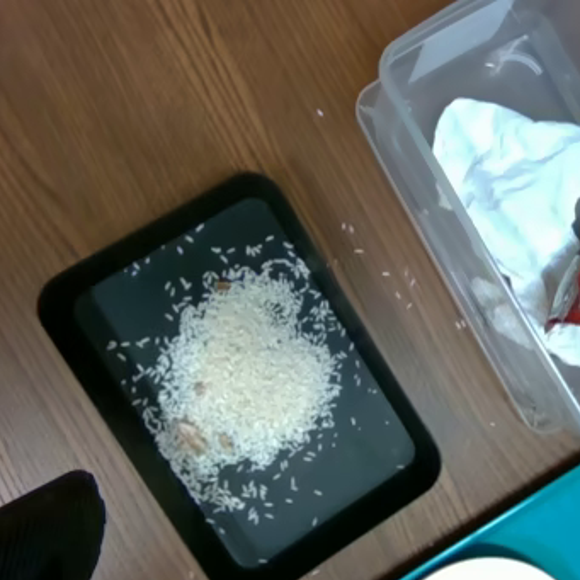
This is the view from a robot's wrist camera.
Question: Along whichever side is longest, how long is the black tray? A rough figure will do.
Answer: 0.29 m.

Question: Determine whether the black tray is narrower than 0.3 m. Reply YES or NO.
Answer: YES.

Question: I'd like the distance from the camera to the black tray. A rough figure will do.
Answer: 0.41 m.

